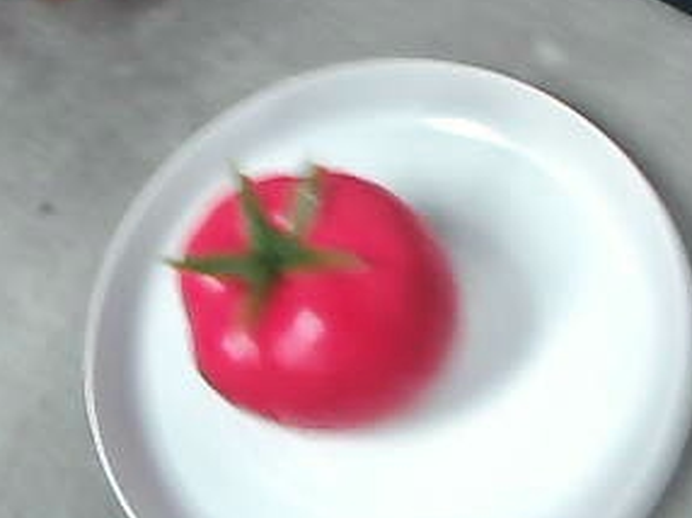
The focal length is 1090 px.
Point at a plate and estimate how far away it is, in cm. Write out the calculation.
Position in the image: (569, 434)
Edge pixels: (124, 507), (659, 200)
Size in the image = sqrt((659 - 124)^2 + (507 - 200)^2) = 617 px
True size: about 18.4 cm
Depth = focal length * true size / size in the image = 1090 * 18.4 / 617 = 32.5 cm
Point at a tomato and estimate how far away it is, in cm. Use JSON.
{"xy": [320, 301], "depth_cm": 29.2}
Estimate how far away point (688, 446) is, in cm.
30.7
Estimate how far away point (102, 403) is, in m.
0.359
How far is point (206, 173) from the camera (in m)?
0.381
